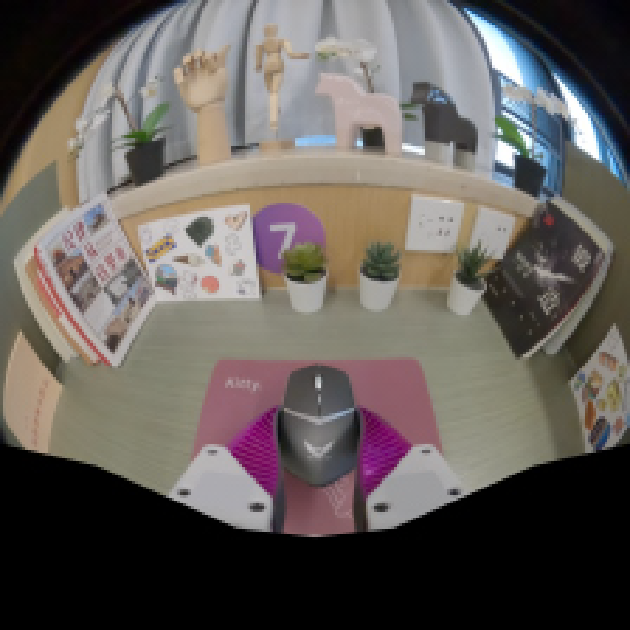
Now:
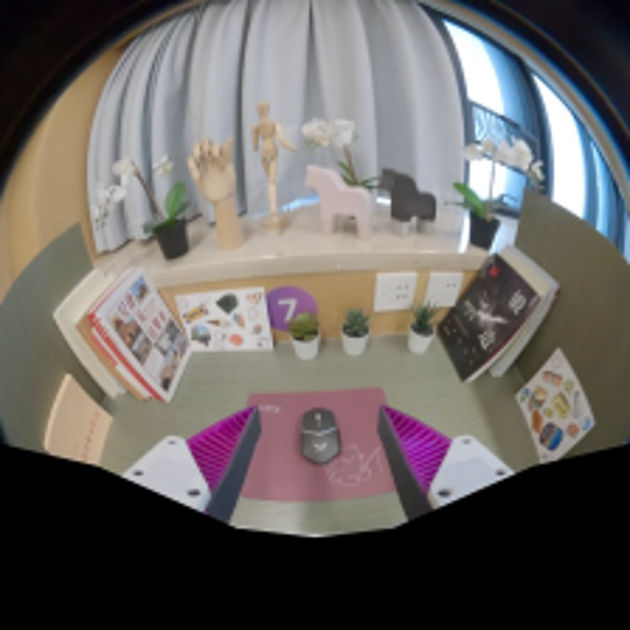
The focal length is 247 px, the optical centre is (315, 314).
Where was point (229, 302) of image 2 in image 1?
[202, 228]
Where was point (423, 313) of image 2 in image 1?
[472, 257]
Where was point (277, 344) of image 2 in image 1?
[266, 291]
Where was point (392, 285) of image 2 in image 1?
[432, 213]
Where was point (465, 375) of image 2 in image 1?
[521, 349]
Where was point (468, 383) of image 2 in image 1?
[524, 361]
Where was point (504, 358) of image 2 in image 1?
[562, 332]
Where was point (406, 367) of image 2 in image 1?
[448, 332]
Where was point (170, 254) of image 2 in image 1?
[140, 179]
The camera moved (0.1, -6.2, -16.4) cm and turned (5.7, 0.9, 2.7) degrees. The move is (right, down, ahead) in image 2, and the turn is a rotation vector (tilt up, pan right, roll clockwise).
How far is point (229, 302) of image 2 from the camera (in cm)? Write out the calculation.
Same point in image 1: (202, 228)
Lens distortion: too large to triangulate
Depth ≈ 49.9 cm
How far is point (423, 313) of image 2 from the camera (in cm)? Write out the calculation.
Same point in image 1: (472, 257)
Lens distortion: too large to triangulate
Depth ≈ 48.3 cm
